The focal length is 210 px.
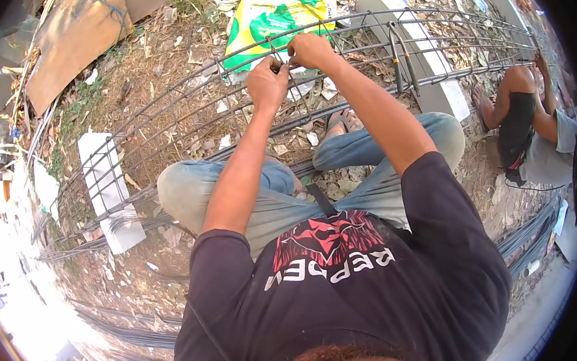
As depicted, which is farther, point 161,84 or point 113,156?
point 113,156

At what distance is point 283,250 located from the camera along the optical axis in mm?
323

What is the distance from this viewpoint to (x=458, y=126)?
32.1 centimetres

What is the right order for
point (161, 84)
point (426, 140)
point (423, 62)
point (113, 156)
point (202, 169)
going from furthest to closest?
point (113, 156) > point (161, 84) > point (423, 62) > point (202, 169) > point (426, 140)

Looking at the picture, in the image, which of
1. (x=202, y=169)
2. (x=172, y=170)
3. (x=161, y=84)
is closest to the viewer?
(x=172, y=170)

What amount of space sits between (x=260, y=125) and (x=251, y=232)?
0.221m

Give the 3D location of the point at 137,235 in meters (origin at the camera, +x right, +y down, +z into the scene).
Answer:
(-0.692, 0.259, 0.733)

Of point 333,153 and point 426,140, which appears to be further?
point 333,153

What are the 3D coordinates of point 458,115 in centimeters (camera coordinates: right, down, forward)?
(58.8, -21.8, 49.4)

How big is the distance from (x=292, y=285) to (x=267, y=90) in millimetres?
334

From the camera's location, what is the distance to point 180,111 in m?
0.728

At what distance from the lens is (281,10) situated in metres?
0.616

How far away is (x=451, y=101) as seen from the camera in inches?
19.21

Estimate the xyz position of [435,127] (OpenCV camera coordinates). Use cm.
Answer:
(32.1, -11.3, 34.9)

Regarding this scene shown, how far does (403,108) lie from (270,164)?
1.461ft

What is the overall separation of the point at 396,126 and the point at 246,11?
2.450 feet

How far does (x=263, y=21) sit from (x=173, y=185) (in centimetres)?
70.7

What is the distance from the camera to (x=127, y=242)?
675 mm

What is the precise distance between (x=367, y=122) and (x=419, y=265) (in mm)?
237

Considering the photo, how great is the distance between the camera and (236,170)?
13.71 inches

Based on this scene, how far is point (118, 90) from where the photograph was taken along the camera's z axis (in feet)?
2.265

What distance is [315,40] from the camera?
0.365 meters

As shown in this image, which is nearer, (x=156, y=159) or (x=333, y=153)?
(x=333, y=153)
